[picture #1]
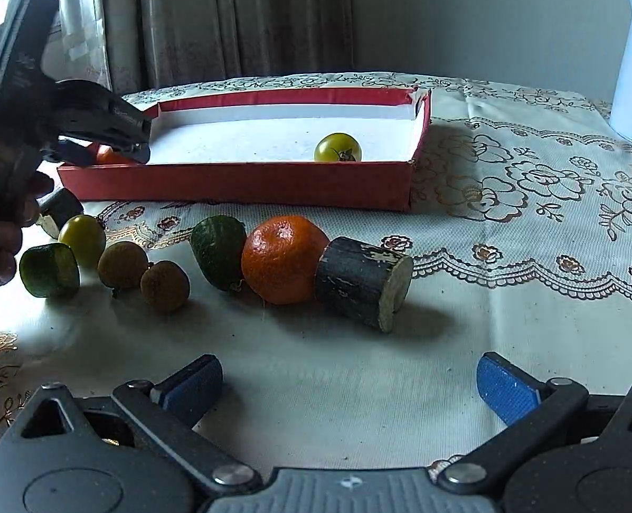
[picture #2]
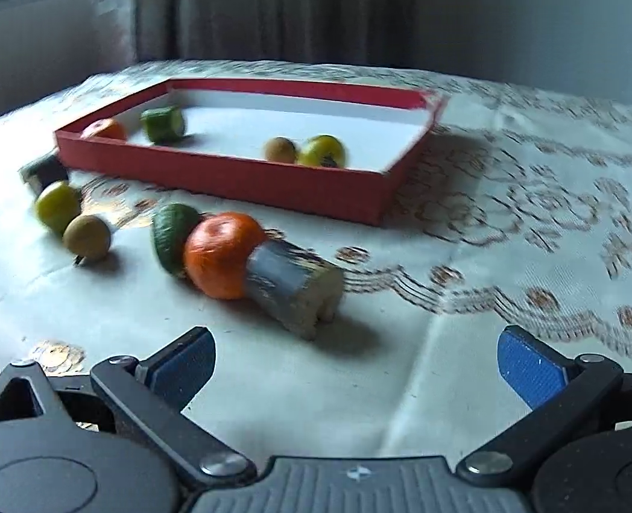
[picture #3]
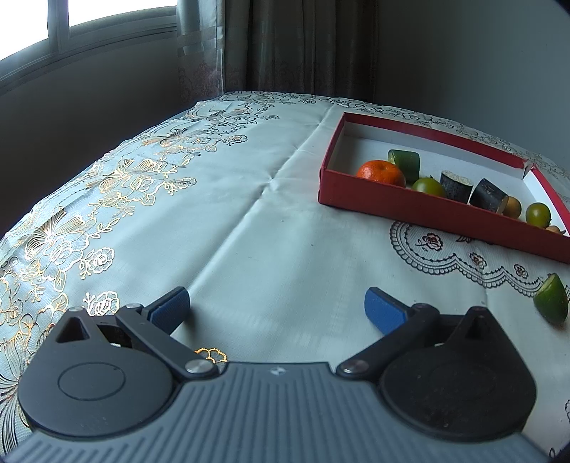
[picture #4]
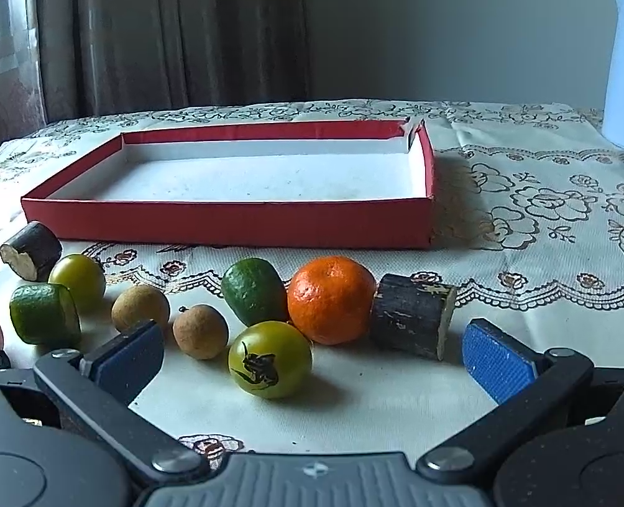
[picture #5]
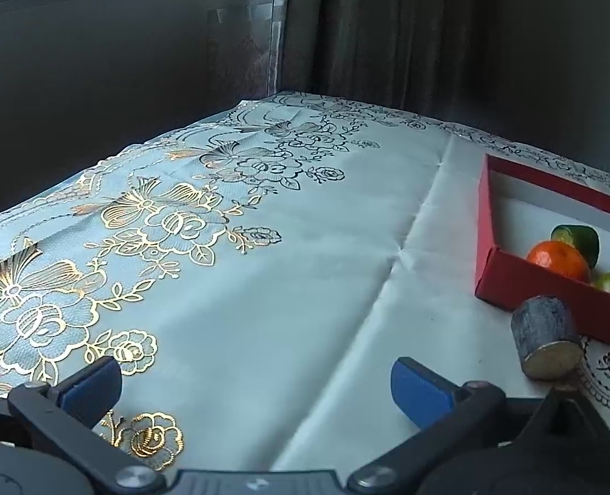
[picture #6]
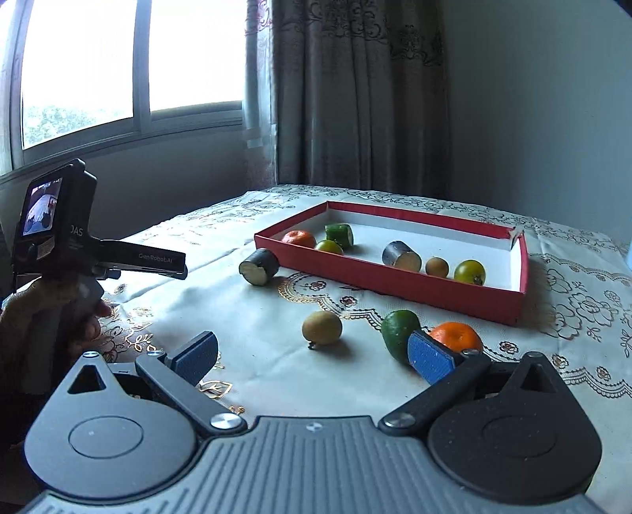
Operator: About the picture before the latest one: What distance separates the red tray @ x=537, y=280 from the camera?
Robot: Depth: 0.199 m.
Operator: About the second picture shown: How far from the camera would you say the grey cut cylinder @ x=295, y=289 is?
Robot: Depth: 0.184 m.
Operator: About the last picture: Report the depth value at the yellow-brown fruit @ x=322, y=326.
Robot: About 0.219 m from the camera.
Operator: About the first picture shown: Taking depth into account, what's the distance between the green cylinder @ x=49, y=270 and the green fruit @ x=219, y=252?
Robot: 0.108 m or so.
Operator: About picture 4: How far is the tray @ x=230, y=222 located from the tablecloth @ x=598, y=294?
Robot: Around 0.233 m.
